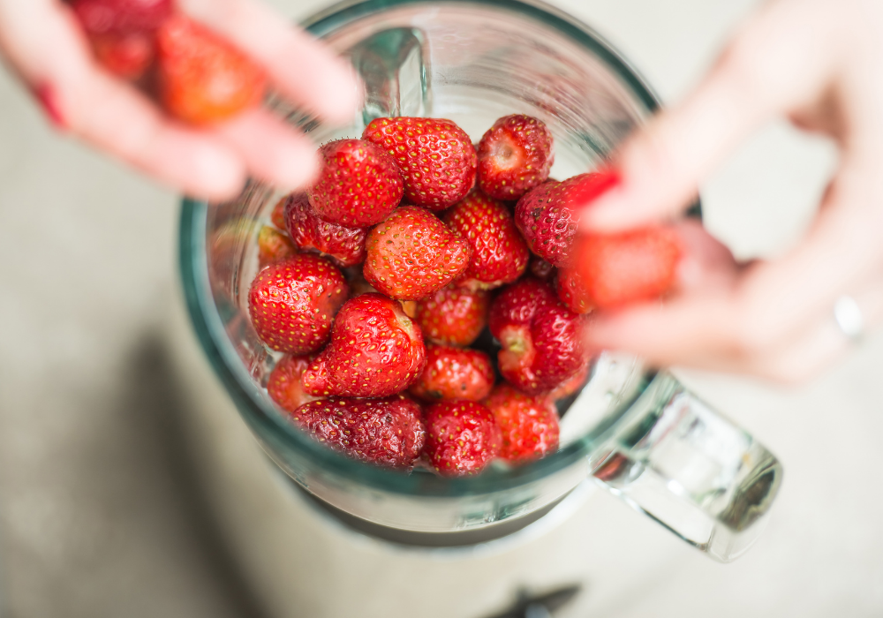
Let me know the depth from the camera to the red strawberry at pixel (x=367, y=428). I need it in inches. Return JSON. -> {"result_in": 9.2}
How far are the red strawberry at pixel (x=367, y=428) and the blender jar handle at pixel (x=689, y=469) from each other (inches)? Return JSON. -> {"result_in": 3.5}
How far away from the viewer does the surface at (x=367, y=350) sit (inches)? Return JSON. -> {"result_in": 9.1}
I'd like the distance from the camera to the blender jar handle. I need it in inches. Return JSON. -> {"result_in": 9.4}
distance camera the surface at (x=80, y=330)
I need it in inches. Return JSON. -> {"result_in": 12.9}
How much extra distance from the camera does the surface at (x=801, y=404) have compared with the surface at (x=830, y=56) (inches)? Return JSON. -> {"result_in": 5.3}
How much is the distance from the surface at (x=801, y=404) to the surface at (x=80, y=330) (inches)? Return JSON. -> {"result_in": 10.6}
